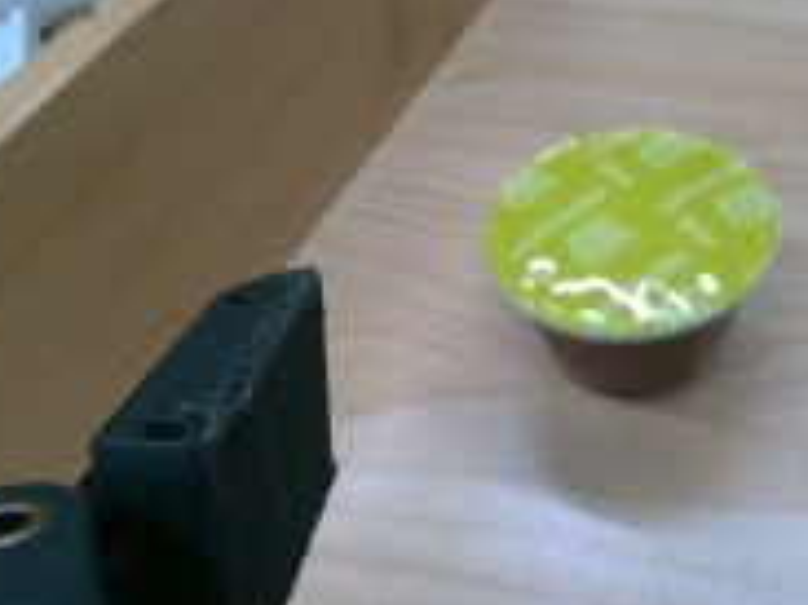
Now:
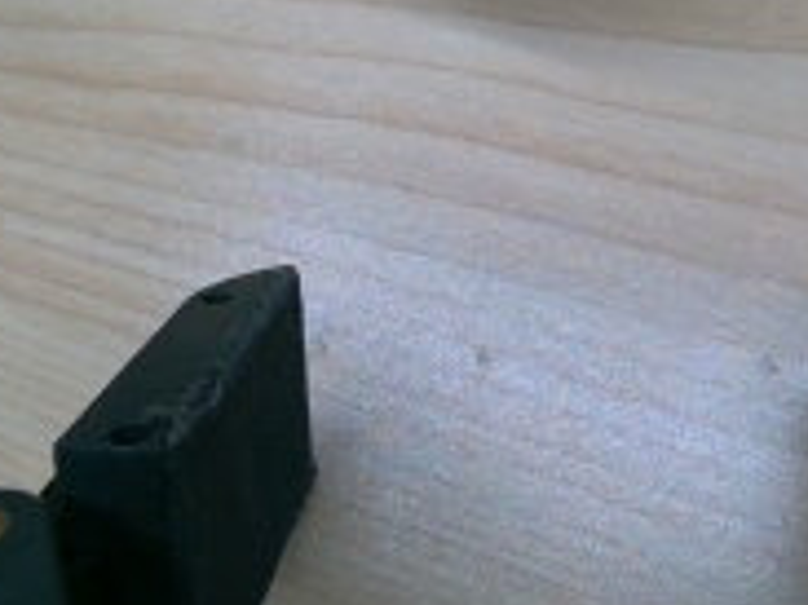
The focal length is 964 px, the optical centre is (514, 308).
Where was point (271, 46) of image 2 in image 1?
[408, 519]
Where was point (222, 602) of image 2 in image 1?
on the gripper
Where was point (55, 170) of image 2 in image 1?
out of view
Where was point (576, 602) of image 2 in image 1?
out of view
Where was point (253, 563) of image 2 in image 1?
on the gripper
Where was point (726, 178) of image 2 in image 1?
out of view
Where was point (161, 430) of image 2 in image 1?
on the gripper
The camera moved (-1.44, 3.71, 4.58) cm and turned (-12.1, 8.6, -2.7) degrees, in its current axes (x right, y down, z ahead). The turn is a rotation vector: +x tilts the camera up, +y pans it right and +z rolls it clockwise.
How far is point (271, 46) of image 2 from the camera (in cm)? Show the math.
Match in image 1: (408, 519)
Lens distortion: small
Without the rotation = (408, 519) rotated by (12.1, -8.6, 2.7) degrees = (257, 306)
Disparity in y = 306 - 46 = 260 px
Pixels from centre = 306 - 308 = -2 px
Depth = (focal length · move down - pixels from centre · move ahead) / disparity = (964 · 3.71 - (-2) · 4.58) / 260 = (3576.44 - (-9.16)) / 260 = 3585.6 / 260 = 13.8 cm
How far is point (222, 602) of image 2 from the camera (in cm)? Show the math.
Match in image 1: it moves with the camera, so can't triangulate
Estimated depth ≈ 6.8 cm
